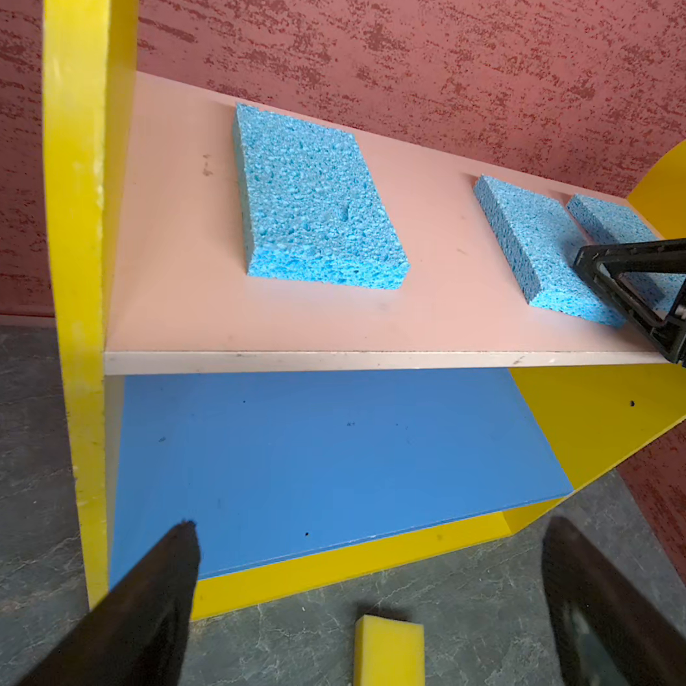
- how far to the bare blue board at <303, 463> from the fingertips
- Estimated at 35.3 cm.
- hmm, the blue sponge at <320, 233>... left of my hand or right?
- Should be left.
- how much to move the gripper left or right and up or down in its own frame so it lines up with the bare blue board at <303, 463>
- It's 6.4 cm left and 24.2 cm down.
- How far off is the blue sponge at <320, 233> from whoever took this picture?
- Close to 20.4 cm.
